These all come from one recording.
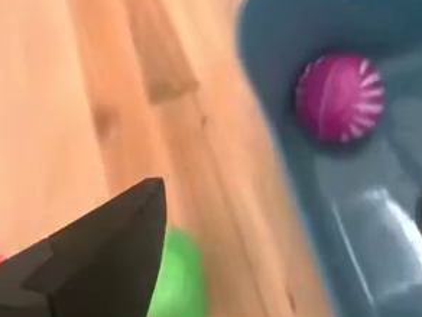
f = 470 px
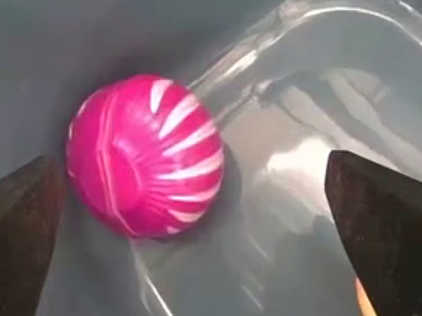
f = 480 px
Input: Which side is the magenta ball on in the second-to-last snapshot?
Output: right
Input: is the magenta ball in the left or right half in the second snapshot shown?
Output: left
